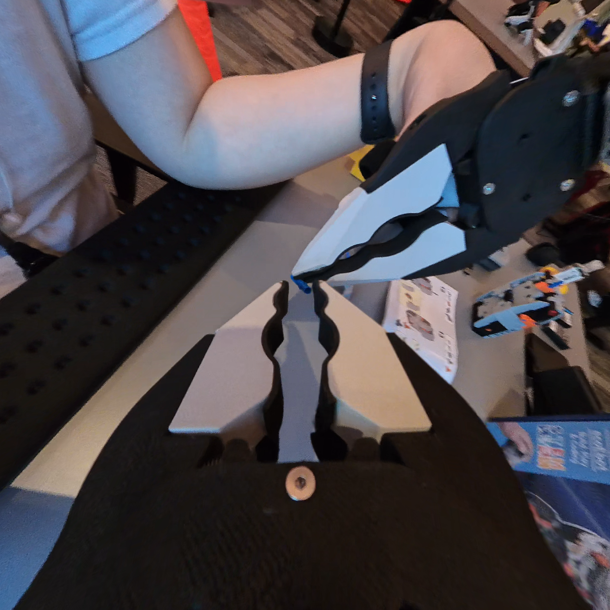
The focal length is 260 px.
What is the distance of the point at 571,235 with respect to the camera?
2255 millimetres

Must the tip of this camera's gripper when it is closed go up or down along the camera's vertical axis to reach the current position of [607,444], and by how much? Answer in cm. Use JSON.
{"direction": "down", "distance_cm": 14.4}

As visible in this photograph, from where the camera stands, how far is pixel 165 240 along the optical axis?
10.46 inches

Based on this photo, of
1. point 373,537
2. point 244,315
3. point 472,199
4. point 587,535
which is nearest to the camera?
point 373,537

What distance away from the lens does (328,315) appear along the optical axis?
0.104 m

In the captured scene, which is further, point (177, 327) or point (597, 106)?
point (177, 327)

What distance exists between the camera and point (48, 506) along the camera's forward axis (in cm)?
18.2

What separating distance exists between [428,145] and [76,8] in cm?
26.7

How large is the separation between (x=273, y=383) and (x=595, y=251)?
3.448 metres

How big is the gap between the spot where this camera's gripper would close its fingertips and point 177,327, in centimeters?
16.9

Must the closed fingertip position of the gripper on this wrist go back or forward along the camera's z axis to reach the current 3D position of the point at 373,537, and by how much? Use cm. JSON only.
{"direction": "back", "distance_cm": 11.0}

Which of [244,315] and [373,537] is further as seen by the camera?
[244,315]

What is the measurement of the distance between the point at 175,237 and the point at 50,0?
0.171 metres

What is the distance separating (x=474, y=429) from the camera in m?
0.063

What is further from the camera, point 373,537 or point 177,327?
point 177,327

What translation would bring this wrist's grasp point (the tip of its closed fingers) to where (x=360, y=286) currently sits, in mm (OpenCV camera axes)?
(83, -14, 220)

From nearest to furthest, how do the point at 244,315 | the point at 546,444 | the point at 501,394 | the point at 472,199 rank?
the point at 244,315
the point at 472,199
the point at 546,444
the point at 501,394

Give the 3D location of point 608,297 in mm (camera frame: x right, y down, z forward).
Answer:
(2373, -56, 2001)

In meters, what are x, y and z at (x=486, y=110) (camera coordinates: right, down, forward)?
(0.082, -0.088, 0.115)

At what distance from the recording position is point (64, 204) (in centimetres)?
24.7

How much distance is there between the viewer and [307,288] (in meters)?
0.168

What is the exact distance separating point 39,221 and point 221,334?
25.6 cm

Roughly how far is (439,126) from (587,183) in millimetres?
4039

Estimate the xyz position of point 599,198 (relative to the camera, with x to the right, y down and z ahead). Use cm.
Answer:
(398.0, -143.7, 346.0)

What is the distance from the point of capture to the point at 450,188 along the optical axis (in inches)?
5.86

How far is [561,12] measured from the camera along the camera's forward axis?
4.851 ft

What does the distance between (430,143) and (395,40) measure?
127 millimetres
